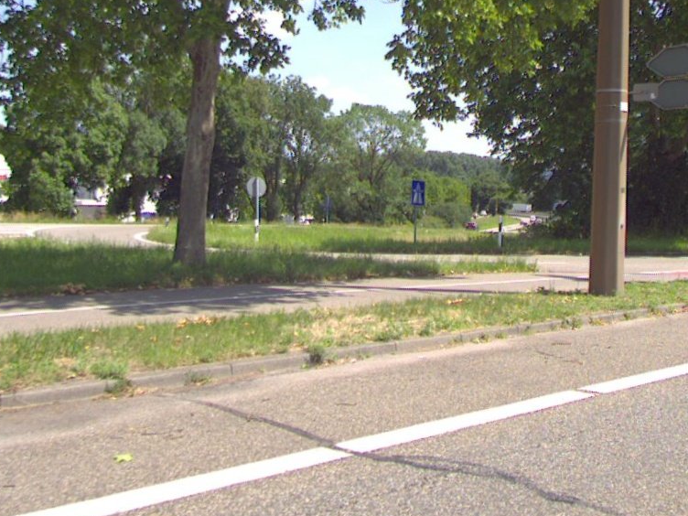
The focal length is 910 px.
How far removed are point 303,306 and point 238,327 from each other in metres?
1.58

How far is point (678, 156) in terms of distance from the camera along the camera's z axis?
36.6 meters

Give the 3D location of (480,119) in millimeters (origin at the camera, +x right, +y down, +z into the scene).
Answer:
(4931, -4835, 32695)

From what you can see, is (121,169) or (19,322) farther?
(121,169)

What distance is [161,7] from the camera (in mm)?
11548

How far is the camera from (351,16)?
1556 cm

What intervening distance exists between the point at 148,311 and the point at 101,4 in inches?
171

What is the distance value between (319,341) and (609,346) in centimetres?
316

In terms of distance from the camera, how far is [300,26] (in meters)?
20.3

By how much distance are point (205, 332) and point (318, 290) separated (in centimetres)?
434

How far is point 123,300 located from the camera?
11282 mm

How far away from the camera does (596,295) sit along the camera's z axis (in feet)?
43.5

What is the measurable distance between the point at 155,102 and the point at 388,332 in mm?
13150

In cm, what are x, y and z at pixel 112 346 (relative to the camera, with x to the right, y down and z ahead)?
(-202, 74, 798)

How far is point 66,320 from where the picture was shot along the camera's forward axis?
31.1 ft

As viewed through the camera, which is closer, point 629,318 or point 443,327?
point 443,327

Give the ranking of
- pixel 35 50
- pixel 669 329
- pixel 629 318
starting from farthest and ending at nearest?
pixel 35 50 > pixel 629 318 > pixel 669 329

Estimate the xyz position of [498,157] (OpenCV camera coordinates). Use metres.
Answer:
(6.98, -4.37, 41.21)

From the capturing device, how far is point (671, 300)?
13012mm

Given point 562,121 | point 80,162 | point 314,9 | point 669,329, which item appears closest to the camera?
point 669,329

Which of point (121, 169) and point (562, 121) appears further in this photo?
point (121, 169)

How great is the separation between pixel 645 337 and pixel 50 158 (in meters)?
59.9

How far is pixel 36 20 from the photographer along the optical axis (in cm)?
1766
